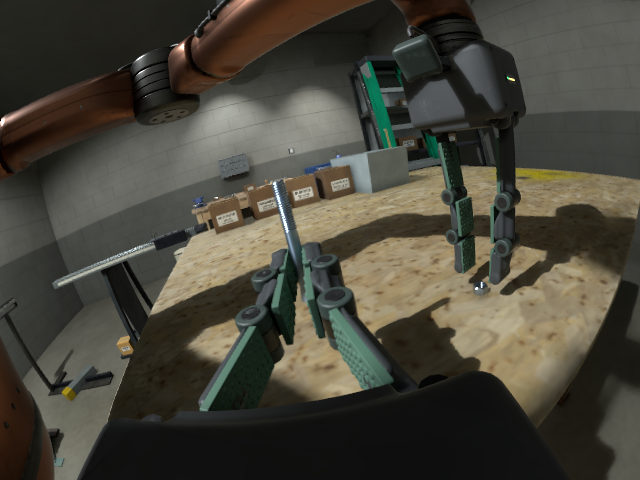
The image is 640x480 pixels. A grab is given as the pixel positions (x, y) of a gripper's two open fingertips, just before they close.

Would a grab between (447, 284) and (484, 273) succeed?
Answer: No

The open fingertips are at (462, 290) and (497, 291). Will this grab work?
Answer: Yes

